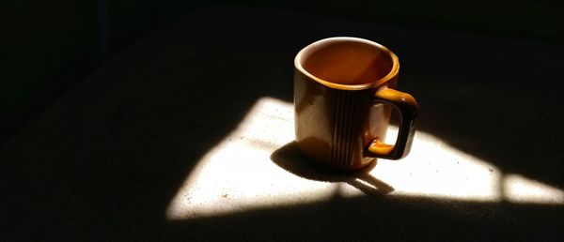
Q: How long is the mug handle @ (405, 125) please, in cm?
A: About 5.2 cm.
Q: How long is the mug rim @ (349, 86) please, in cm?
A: About 8.3 cm.
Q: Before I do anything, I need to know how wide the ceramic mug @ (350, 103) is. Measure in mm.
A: About 95 mm.
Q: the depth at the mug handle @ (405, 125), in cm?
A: About 65.1 cm.
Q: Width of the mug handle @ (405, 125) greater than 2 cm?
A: Yes.
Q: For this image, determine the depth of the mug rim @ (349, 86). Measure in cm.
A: About 64.6 cm.
